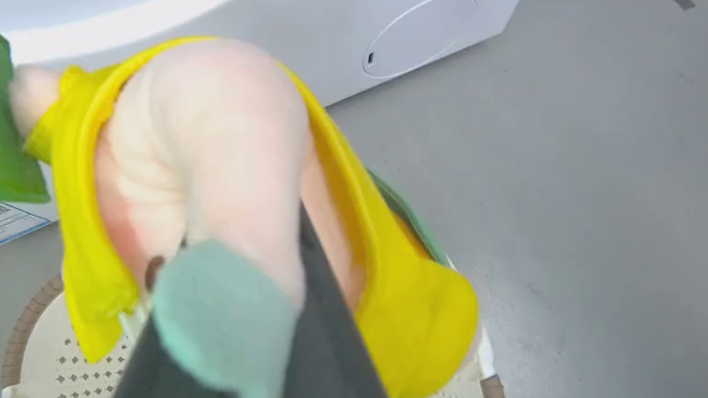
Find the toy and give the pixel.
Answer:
(218, 155)

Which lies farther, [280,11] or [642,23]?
[642,23]

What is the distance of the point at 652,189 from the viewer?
19.18 inches

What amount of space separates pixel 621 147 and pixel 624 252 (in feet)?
0.348

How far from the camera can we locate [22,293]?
44.8 centimetres

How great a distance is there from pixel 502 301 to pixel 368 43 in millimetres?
265

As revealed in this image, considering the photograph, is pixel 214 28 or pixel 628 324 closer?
pixel 214 28

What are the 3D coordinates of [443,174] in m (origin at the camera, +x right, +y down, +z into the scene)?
(0.088, -0.026, 0.492)

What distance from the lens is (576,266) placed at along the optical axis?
18.35 inches

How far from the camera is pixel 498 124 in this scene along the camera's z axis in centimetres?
50.9

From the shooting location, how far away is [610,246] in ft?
1.547

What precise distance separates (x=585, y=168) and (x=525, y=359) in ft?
0.637

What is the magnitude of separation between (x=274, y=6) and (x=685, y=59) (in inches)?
18.16

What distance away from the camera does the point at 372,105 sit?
20.22 inches

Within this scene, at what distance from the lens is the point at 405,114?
51.2cm

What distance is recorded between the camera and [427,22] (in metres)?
0.421

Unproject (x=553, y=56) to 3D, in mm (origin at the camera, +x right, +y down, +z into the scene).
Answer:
(217, -157, 534)

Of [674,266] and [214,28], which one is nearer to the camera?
[214,28]
